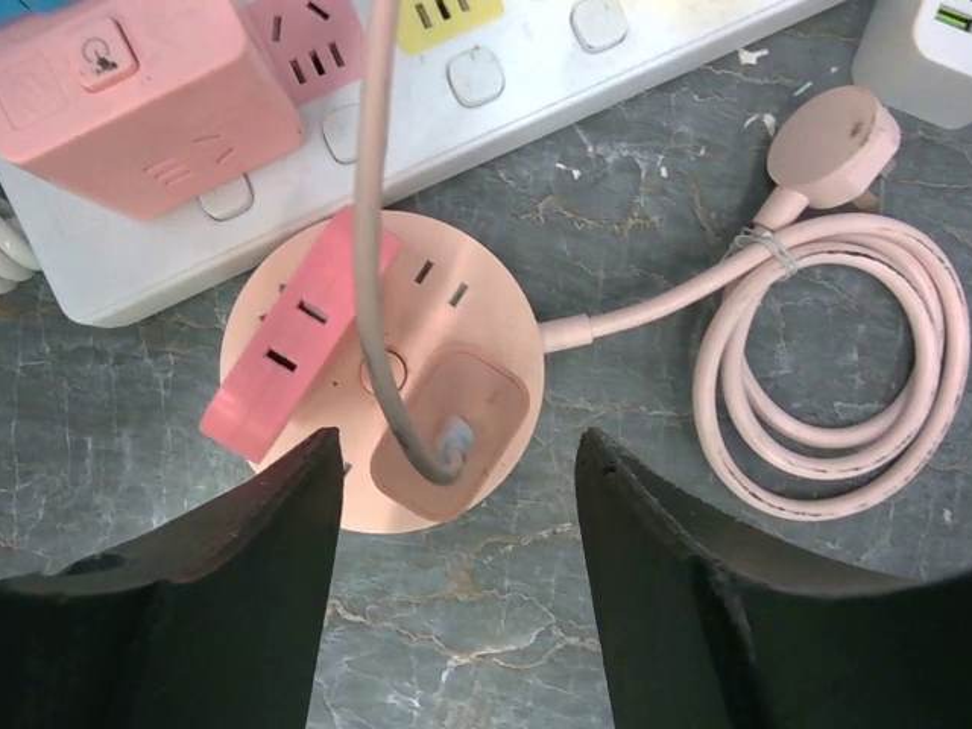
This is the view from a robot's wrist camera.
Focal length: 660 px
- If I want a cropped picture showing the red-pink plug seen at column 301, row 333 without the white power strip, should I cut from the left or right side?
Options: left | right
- right
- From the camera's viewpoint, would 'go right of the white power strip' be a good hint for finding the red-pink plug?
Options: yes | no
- no
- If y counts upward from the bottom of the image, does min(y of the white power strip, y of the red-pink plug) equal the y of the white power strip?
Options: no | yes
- no
